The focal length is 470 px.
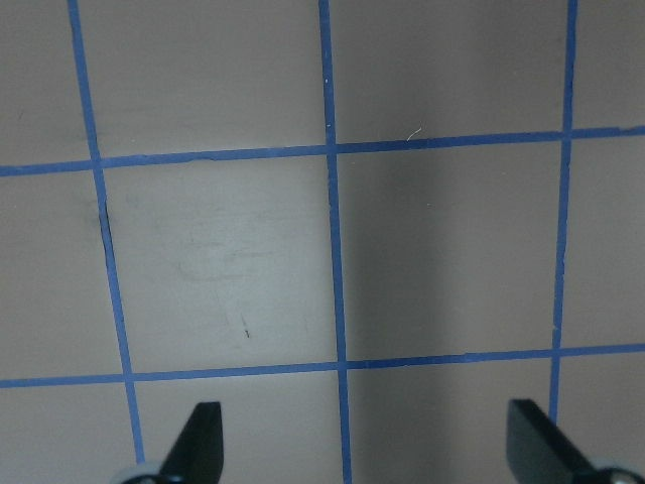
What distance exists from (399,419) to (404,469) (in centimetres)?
6.5

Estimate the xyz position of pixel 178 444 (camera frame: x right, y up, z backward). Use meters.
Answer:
(-0.038, -0.052, -0.120)

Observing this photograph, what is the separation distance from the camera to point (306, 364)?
0.525m

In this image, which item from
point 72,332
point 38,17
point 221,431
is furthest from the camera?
point 72,332

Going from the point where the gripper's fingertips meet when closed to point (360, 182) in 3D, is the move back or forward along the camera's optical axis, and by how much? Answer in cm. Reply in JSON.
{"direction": "forward", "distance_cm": 32.5}

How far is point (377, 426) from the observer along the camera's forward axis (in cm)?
54.1

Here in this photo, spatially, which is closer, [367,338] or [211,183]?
[211,183]

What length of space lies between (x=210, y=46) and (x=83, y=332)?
335mm

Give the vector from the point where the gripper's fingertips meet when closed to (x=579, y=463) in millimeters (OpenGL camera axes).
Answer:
(49, 5, 49)

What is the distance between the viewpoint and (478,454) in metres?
0.549

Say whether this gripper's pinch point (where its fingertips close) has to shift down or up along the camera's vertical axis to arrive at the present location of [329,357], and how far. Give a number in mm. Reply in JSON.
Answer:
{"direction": "down", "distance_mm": 72}

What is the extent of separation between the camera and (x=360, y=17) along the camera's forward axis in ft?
1.491

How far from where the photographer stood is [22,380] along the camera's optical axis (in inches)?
20.72

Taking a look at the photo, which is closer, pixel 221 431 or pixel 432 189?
pixel 221 431

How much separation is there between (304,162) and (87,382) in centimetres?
35.0

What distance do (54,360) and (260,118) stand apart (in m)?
0.355

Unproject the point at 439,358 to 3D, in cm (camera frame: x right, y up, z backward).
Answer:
(12.7, -13.2, -52.5)

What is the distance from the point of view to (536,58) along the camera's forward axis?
0.463m

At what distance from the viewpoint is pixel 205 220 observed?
49.2 centimetres

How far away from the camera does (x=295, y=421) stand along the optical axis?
0.539 metres

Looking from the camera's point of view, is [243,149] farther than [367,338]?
No

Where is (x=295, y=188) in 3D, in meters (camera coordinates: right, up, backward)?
(-0.033, 0.056, -0.486)

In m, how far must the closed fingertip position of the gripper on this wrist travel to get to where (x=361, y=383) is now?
0.385

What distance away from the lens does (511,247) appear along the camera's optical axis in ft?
1.644

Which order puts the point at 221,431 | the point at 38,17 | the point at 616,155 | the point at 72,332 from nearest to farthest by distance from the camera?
1. the point at 221,431
2. the point at 38,17
3. the point at 616,155
4. the point at 72,332

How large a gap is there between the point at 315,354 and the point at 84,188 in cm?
30.4

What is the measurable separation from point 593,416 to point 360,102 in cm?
44.7
